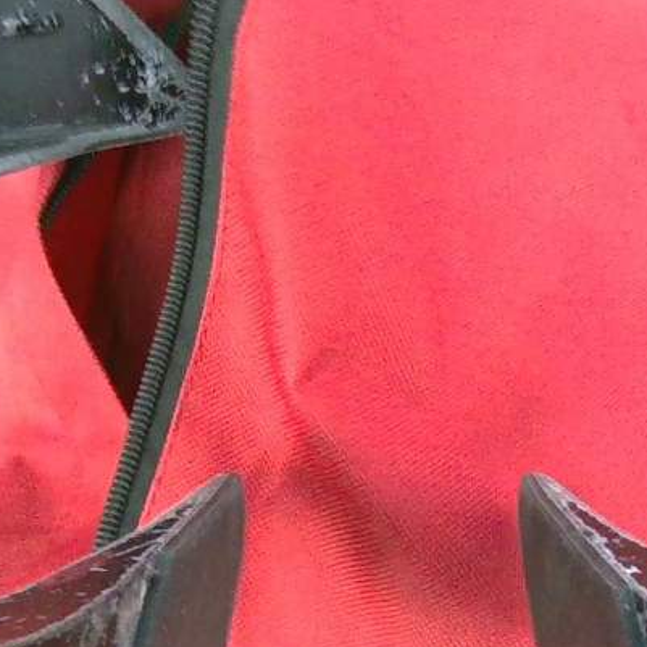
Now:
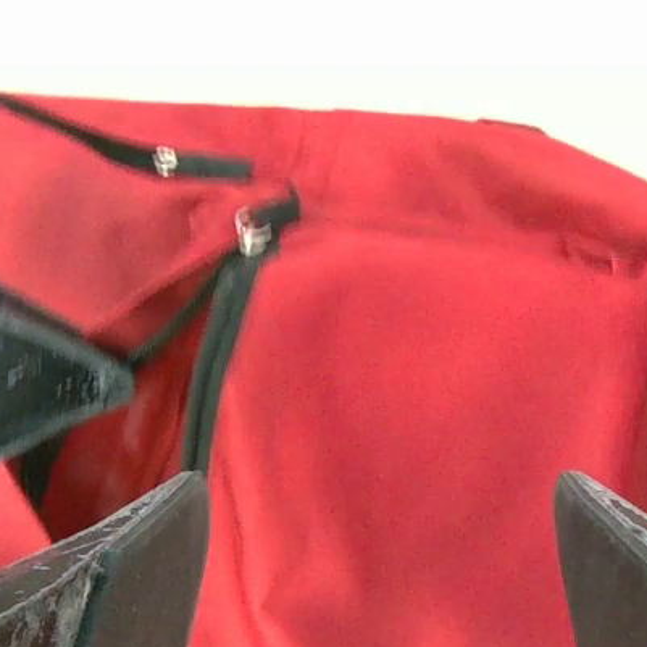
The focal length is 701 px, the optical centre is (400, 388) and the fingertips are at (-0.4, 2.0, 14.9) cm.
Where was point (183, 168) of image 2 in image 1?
out of view
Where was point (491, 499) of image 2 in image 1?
[577, 271]
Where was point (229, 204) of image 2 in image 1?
out of view
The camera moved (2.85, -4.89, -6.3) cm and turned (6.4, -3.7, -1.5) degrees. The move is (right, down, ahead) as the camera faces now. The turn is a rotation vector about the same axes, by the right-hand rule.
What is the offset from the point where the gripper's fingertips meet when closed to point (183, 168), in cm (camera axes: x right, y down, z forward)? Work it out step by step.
In image 1: out of view, so can't triangulate
Depth by eye ≈ 28.3 cm
Right of the camera ≈ -8.9 cm
Down from the camera ≈ -9.0 cm
Offset = (right, down, depth) − fingertips = (-8.9, -9.0, 28.3) − (-0.4, 2.0, 14.9) = (-8.5, -11.0, 13.4) cm
Would closing now pinch that exact spot? no
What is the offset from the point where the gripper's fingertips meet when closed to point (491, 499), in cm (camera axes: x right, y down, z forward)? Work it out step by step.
In image 1: (577, 271)
Lens distortion: small
Without the rotation = (577, 271) rotated by (-6.4, 3.7, 1.5) degrees = (626, 354)
Parallax in y = 354 − 499 = -145 px
Pixels from centre = 354 − 388 = -34 px
Depth = (focal length × move down − pixels from centre × move ahead) ÷ parallax = (701 × (-4.89) − (-34) × (-6.3)) ÷ (-145) = (-3427.89 − 214.2) ÷ (-145) = -3642.09 ÷ (-145) = 25.1 cm
Right of the camera = (x − centre x) × depth ÷ focal length = (491 − 400) × 25.1 ÷ 701 = 3.3 cm
Down from the camera = (y − centre y) × depth ÷ focal length = (499 − 388) × 25.1 ÷ 701 = 4.0 cm
Offset = (right, down, depth) − fingertips = (3.3, 4.0, 25.1) − (-0.4, 2.0, 14.9) = (3.7, 2.0, 10.2) cm
Would closing now pinch that exact spot? no
